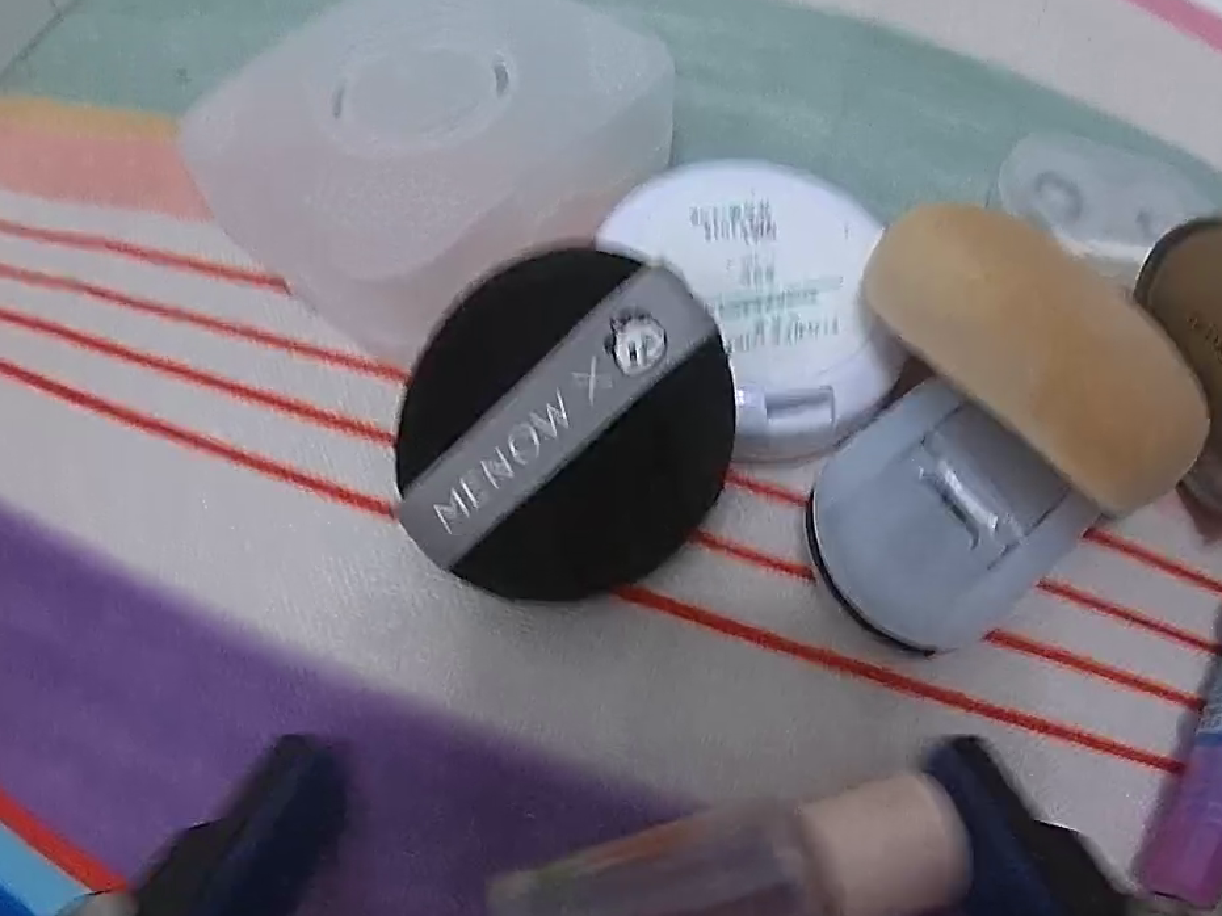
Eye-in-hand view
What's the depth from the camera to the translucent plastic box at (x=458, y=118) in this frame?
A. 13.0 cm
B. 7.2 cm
A. 13.0 cm
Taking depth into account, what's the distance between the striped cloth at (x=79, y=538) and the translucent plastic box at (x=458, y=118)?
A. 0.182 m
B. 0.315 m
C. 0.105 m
C. 0.105 m
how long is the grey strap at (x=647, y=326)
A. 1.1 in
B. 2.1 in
B. 2.1 in
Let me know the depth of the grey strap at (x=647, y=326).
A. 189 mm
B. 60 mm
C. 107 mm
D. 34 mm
C. 107 mm
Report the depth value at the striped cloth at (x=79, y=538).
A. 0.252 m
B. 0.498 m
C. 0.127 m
C. 0.127 m
